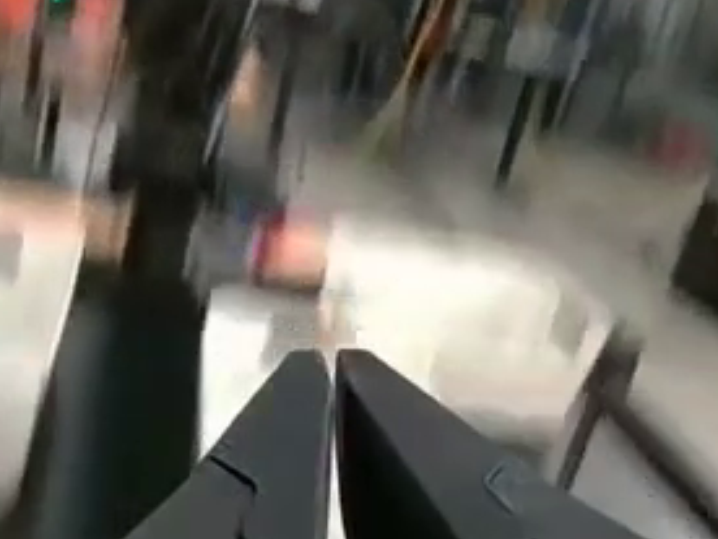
Which is the more faraway one, the point at (649, 277) or the point at (144, 498)?
Answer: I think the point at (649, 277).
dist the point at (649, 167) to the point at (531, 248)? Round it.
Answer: 0.89m
Estimate how far from the lens the point at (230, 264) is. Round it.
Answer: It's 0.69m away.
Which one is less deep in the scene, the point at (375, 253) or the point at (649, 167)?
Answer: The nearer one is the point at (375, 253).
Please compute the straight-line distance between the point at (649, 277) and the point at (230, 264). Round it.
Answer: About 3.41m, straight-line.
Distance of the point at (40, 428) from the lens? Round it.
Answer: Approximately 0.51m.
Find the depth of the point at (531, 248). Round it.
Answer: Roughly 3.80m.
